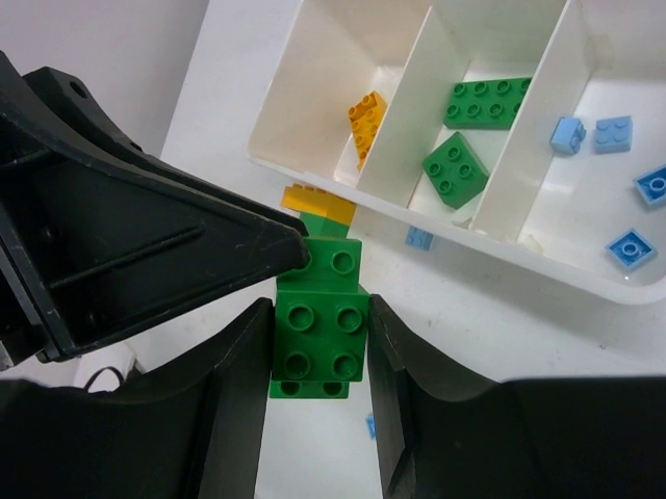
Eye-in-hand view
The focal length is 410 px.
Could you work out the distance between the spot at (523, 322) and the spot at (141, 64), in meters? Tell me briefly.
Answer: The distance of the spot at (523, 322) from the spot at (141, 64) is about 0.720 m.
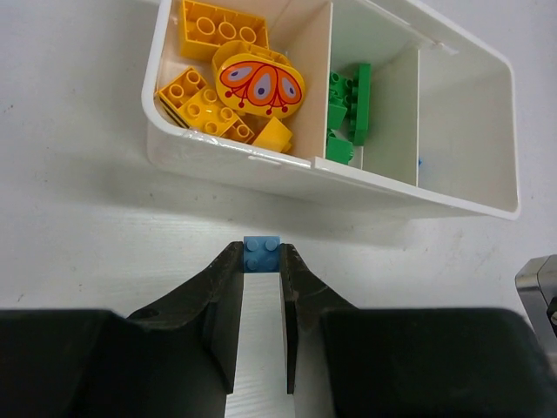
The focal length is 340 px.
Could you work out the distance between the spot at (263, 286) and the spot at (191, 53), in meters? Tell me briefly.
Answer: The distance of the spot at (263, 286) from the spot at (191, 53) is about 0.177 m.
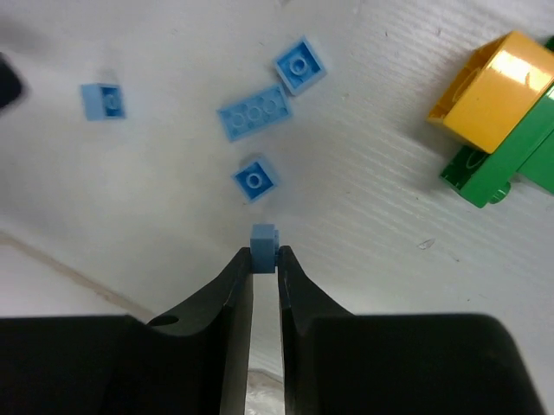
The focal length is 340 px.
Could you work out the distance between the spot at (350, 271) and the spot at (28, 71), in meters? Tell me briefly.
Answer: The distance of the spot at (350, 271) from the spot at (28, 71) is about 0.188 m.
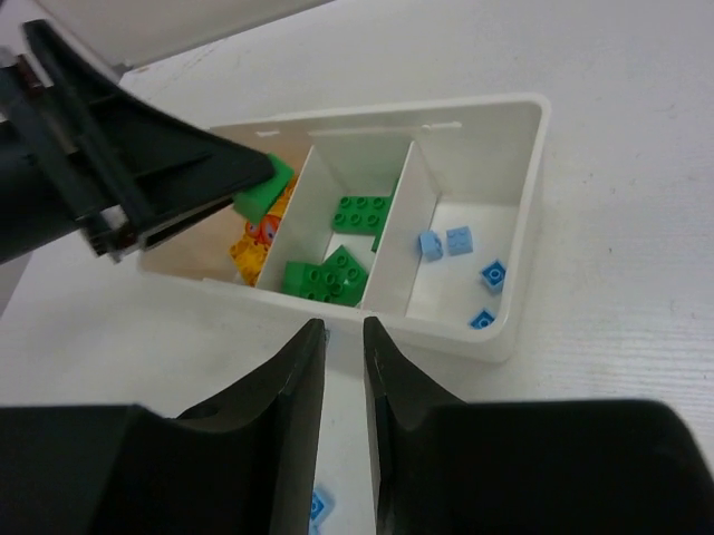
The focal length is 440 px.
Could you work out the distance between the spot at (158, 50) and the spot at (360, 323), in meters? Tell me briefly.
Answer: The distance of the spot at (158, 50) from the spot at (360, 323) is about 0.715 m.
